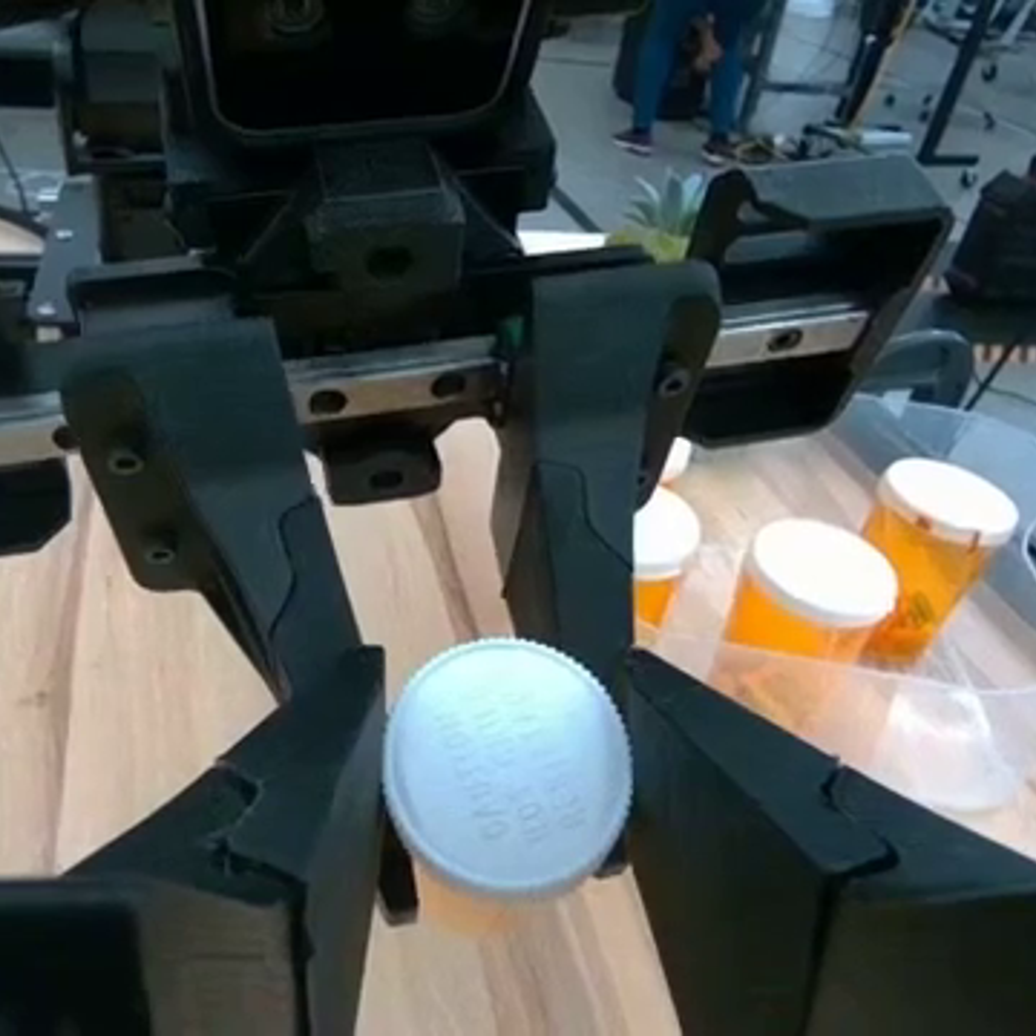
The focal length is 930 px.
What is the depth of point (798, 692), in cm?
29.2
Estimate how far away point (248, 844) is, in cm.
6.1
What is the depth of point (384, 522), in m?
0.41
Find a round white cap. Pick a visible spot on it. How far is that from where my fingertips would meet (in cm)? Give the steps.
Where the fingertips would meet: pixel (509, 680), depth ≈ 10.9 cm
Round white cap: pixel (505, 755), depth ≈ 9.5 cm
Ahead = object depth - fingertip depth = 9.5 - 10.9 = -1.4 cm
Right of the fingertips ≈ -0.2 cm
Down from the fingertips ≈ 0.5 cm
Total distance = √(ahead² + right² + down²) = √((-1.4)² + (-0.2)² + 0.5²) = 1.5 cm
